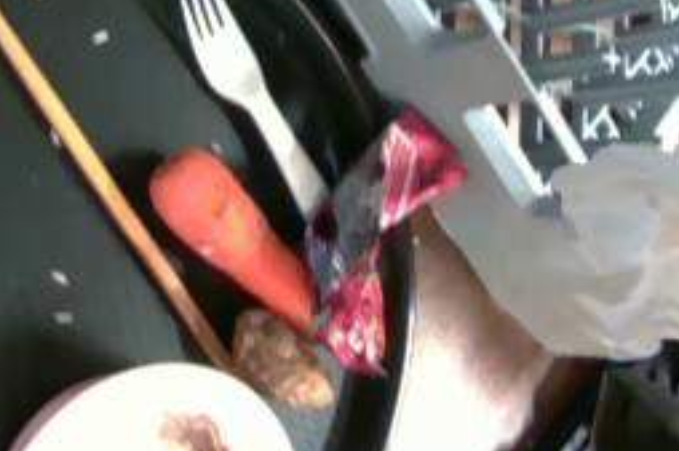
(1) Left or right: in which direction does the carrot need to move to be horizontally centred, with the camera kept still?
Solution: right
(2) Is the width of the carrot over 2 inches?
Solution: no
